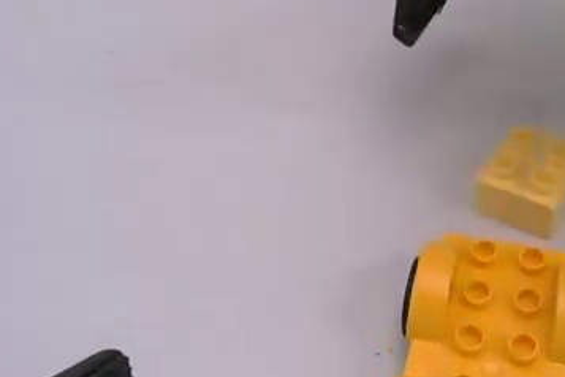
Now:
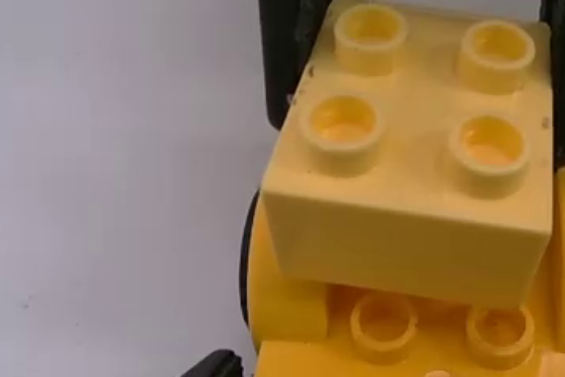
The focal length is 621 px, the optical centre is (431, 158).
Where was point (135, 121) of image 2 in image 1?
[333, 213]
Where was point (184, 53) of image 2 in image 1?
[359, 170]
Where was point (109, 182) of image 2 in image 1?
[322, 249]
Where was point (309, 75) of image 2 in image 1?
moved
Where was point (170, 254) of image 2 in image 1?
[355, 291]
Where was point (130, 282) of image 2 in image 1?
[336, 305]
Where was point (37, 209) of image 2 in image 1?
[286, 261]
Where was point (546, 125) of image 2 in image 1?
moved
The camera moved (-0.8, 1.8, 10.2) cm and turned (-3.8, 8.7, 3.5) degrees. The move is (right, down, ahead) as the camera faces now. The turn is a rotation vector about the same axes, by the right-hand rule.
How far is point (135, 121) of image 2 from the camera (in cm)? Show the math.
Match in image 1: (333, 213)
Lens distortion: small
With the camera's turn undone = (333, 213) rotated by (3.8, -8.7, -3.5) degrees = (236, 182)
Shift in x = 236 - 135 = 101 px
Pixels from centre = 236 - 431 = -195 px
Depth = (focal length * move right - pixels from centre * move ahead) / shift = (621 * (-0.8) - (-195) * 10.2) / 101 = (-496.8 - (-1989)) / 101 = 1492.2 / 101 = 14.8 cm
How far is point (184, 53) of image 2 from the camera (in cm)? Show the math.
Match in image 1: (359, 170)
Lens distortion: small
With the camera's turn undone = (359, 170) rotated by (3.8, -8.7, -3.5) degrees = (261, 136)
Shift in y = 136 - 53 = 83 px
Pixels from centre = 136 - 158 = -22 px
Depth = (focal length * move down - pixels from centre * move ahead) / shift = (621 * 1.8 - (-22) * 10.2) / 83 = (1117.8 - (-224.4)) / 83 = 1342.2 / 83 = 16.2 cm
